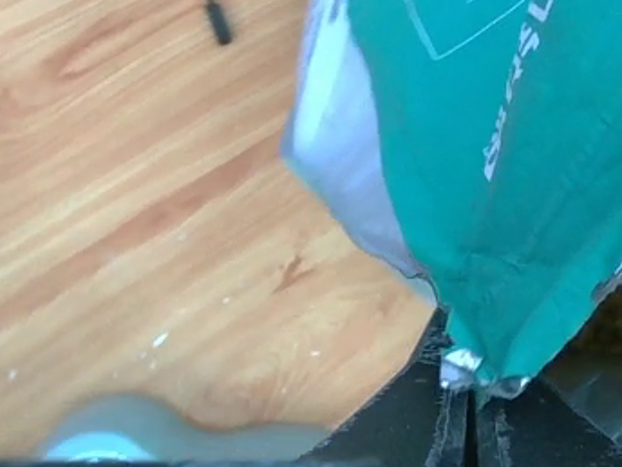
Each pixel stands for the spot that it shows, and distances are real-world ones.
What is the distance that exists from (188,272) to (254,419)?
0.084 m

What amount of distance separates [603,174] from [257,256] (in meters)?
0.347

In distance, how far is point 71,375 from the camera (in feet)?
1.396

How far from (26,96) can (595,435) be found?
41.1cm

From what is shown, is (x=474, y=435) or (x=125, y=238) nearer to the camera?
(x=474, y=435)

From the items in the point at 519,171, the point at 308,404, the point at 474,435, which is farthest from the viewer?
the point at 308,404

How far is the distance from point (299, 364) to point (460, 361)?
328 millimetres

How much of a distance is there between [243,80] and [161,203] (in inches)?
3.15

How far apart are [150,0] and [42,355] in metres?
0.195

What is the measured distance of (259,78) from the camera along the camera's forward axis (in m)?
0.448

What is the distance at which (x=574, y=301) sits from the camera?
87 millimetres

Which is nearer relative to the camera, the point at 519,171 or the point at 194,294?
the point at 519,171

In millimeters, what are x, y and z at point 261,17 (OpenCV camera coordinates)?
(-26, -121, 452)

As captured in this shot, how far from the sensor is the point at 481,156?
0.128 m

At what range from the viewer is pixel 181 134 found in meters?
0.442

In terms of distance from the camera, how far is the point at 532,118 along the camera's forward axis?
0.110 m

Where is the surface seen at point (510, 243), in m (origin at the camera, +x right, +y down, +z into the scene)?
(0.028, 0.001, 0.107)

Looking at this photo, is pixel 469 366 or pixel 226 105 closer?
pixel 469 366

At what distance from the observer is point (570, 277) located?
0.089 m

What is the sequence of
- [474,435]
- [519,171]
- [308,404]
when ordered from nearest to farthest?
[474,435]
[519,171]
[308,404]

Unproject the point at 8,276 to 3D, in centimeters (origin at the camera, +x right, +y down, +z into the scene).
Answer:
(-14.7, 2.1, 43.1)

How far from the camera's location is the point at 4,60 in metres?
0.444

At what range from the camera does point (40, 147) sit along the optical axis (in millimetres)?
439
